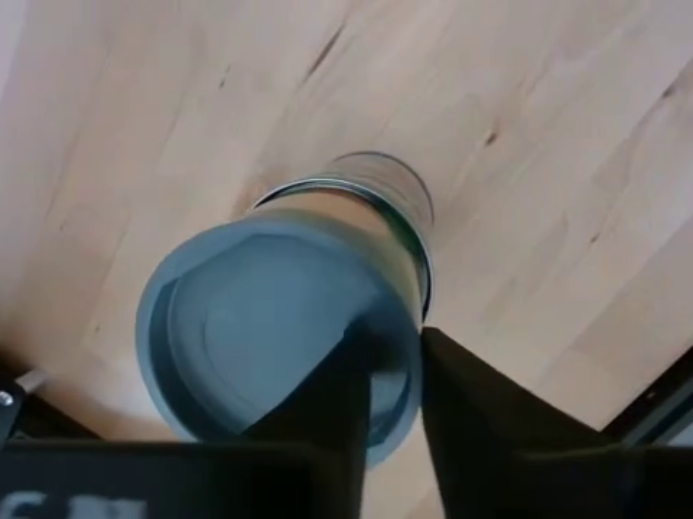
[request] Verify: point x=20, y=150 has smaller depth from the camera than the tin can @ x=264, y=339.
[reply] no
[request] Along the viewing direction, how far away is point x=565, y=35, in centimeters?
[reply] 20.1
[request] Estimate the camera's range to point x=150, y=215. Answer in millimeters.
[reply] 250
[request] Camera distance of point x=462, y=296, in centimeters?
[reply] 24.1
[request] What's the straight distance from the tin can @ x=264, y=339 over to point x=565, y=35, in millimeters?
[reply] 188
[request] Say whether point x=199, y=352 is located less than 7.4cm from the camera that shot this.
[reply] no
